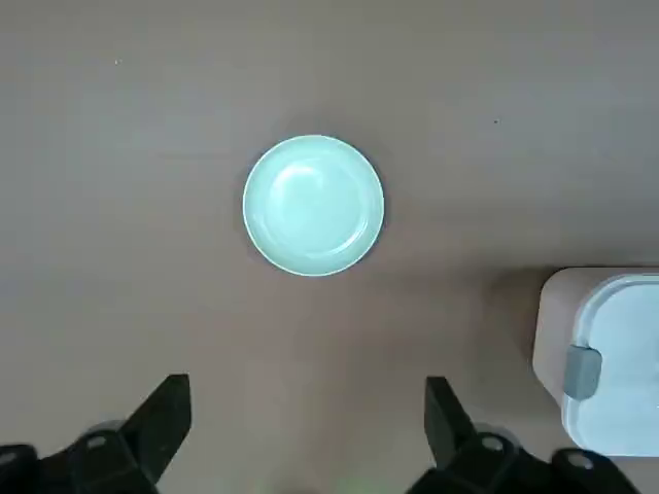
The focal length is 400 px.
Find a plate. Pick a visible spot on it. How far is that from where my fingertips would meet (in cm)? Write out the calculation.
Where the fingertips would meet: pixel (310, 382), depth ≈ 15.6 cm
Plate: pixel (314, 196), depth ≈ 57.6 cm
Ahead = object depth - fingertip depth = 57.6 - 15.6 = 42.0 cm
Right of the fingertips ≈ -1.6 cm
Down from the fingertips ≈ -13.2 cm
Total distance = √(ahead² + right² + down²) = √(42.0² + (-1.6)² + (-13.2)²) = 44.1 cm
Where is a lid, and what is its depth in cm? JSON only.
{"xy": [614, 422], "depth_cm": 49.3}
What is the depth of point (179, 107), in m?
0.560
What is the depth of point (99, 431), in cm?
10.0
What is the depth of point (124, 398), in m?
0.646
